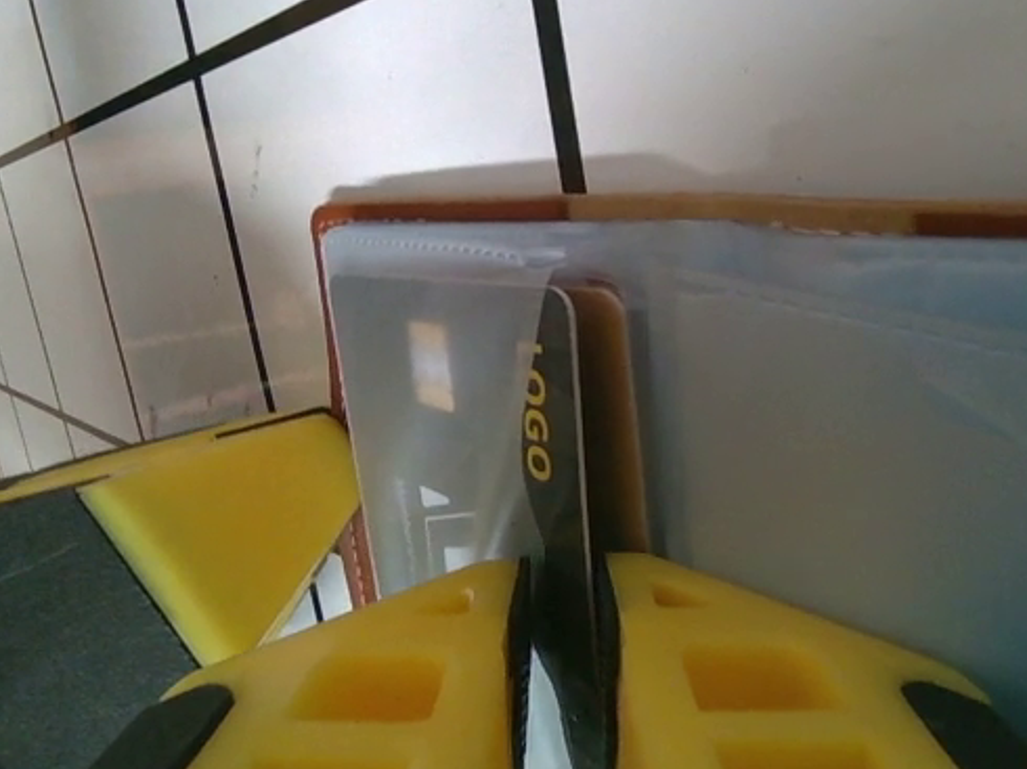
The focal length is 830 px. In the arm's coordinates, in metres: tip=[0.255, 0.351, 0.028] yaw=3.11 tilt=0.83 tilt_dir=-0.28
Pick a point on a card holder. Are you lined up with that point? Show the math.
Card holder: at (755, 216)
Going straight down, the gripper lands at: (562, 599)
Gap right in the picture ≈ 0.014 m
Gap up in the picture ≈ 0.043 m
Picture right, in the arm's axes = (cos(yaw), sin(yaw)) = (cos(3.11), sin(3.11)) = (-1.000, 0.032)
Picture up, in the arm's axes = (-sin(yaw), cos(yaw)) = (-0.032, -1.000)
Move = gap right × picture right + gap up × picture up = 0.014 × (-1.000, 0.032) + 0.043 × (-0.032, -1.000) = (-0.015, -0.043) m
Target = tip + move = (0.255, 0.351) + (-0.015, -0.043) = (0.240, 0.308) m
Length of the move = √((-0.015)² + (-0.043)²) = 0.046 m
Lined up (within 0.02 m)? 0.046 ≥ 0.02, so no
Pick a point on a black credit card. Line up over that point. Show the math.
Black credit card: at (550, 411)
Going straight down, the gripper lands at: (562, 599)
Gap right in the picture ≈ -0.005 m
Gap up in the picture ≈ 0.021 m
Picture right, in the arm's axes = (cos(yaw), sin(yaw)) = (cos(3.11), sin(3.11)) = (-1.000, 0.032)
Picture up, in the arm's axes = (-sin(yaw), cos(yaw)) = (-0.032, -1.000)
Move = gap right × picture right + gap up × picture up = -0.005 × (-1.000, 0.032) + 0.021 × (-0.032, -1.000) = (0.004, -0.021) m
Target = tip + move = (0.255, 0.351) + (0.004, -0.021) = (0.259, 0.330) m
Length of the move = √(0.004² + (-0.021)²) = 0.021 m
Lined up before moving (within 0.02 m)? 0.021 ≥ 0.02, so no
